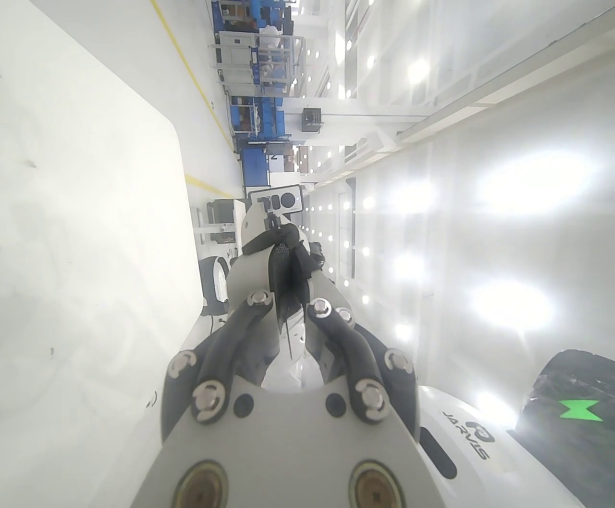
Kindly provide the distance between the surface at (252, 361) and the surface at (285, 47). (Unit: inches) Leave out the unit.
244.2
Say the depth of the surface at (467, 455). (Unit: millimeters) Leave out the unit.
304
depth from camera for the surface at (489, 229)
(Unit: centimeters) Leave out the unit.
358.6
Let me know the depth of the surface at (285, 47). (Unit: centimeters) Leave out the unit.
450.4
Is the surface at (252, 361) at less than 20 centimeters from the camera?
yes
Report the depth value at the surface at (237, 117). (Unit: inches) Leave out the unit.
209.5
